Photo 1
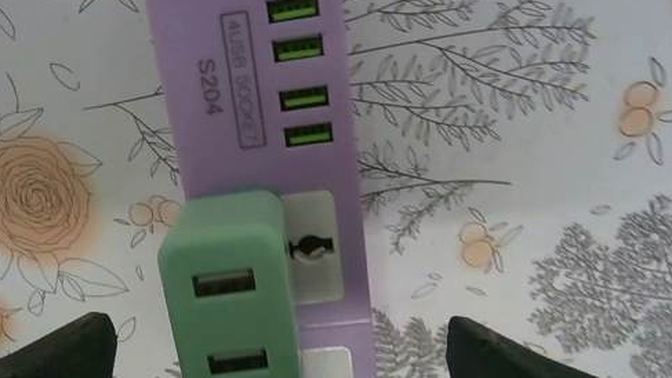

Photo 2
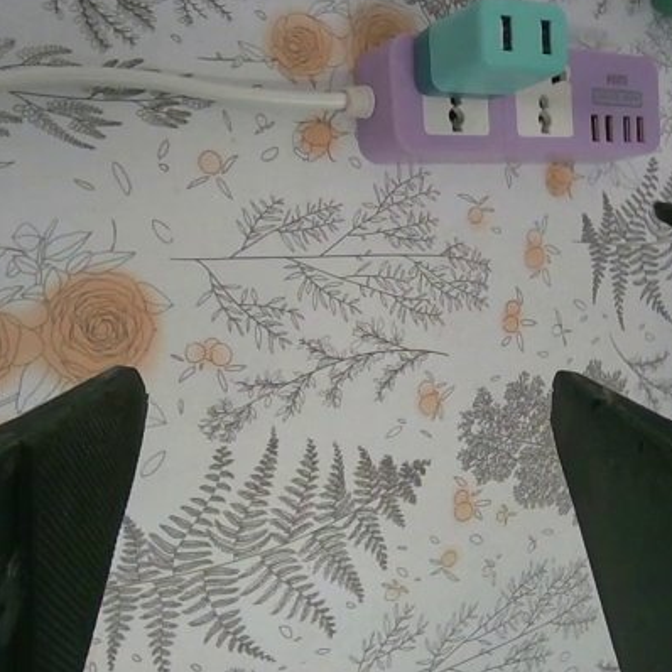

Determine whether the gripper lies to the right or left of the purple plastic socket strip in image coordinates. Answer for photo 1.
right
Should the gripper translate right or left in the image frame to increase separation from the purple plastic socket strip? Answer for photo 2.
left
